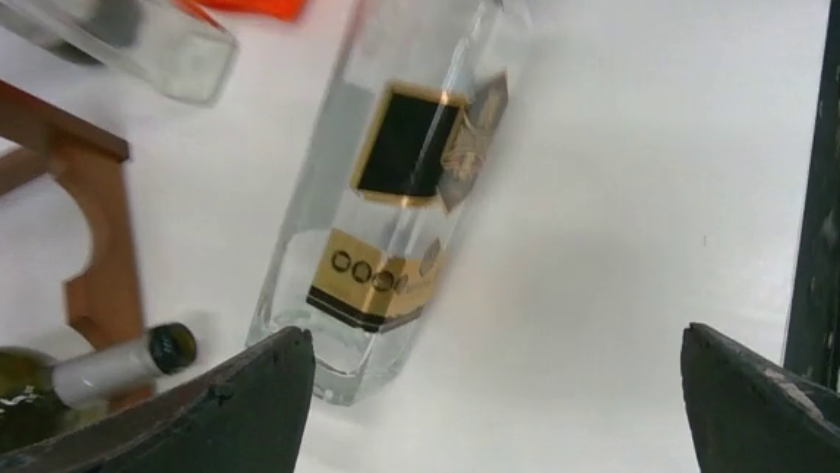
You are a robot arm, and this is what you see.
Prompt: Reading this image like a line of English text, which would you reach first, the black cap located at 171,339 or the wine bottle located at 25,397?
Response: the wine bottle

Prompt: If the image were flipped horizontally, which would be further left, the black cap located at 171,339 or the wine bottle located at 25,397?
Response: the black cap

